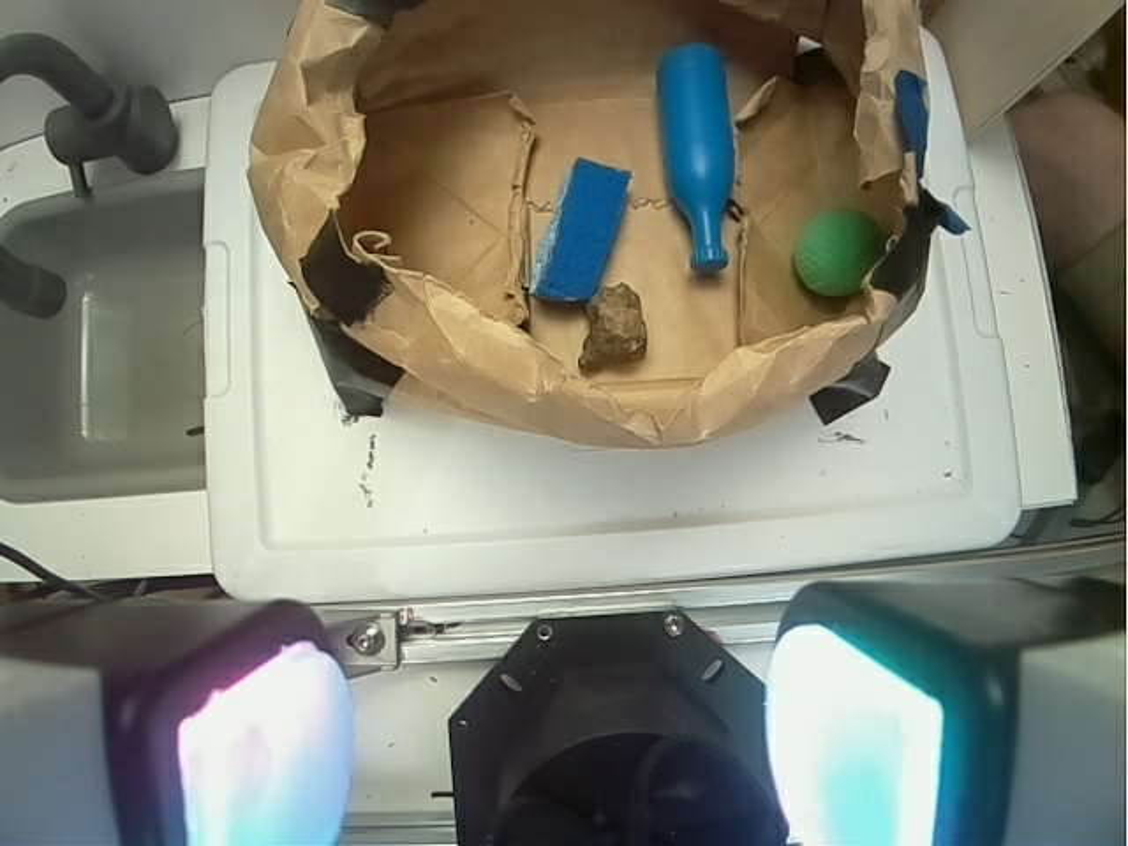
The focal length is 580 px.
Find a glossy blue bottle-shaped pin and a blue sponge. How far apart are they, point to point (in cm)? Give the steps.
Glossy blue bottle-shaped pin: pixel (697, 141), depth ≈ 26.5 cm
Blue sponge: pixel (580, 228), depth ≈ 26.6 cm
Gap in the image plane ≈ 6.8 cm
Depth gap = 26.6 - 26.5 = 0.1 cm
Total distance = √(gap in the image plane² + depth gap²) = √(6.8² + 0.1²) = 6.8 cm
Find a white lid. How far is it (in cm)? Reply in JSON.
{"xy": [615, 512], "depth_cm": 28.3}
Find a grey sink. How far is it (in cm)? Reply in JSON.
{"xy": [89, 353], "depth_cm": 38.2}
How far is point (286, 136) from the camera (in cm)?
19.9
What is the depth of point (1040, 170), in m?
0.319
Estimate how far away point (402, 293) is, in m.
0.180
